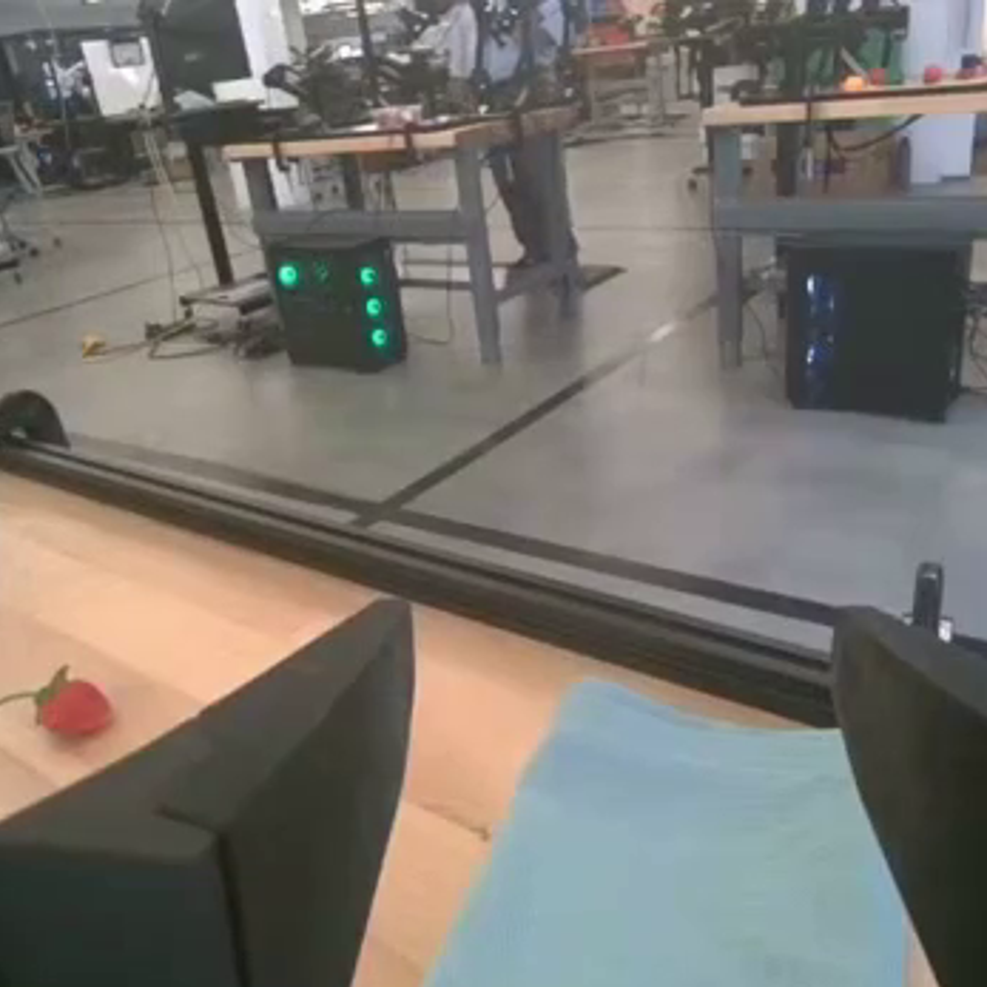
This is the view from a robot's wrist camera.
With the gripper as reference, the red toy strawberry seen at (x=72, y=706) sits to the left.
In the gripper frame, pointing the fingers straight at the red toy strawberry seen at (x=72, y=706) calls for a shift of 200 mm left and 150 mm down.
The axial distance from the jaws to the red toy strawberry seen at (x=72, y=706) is 222 mm.
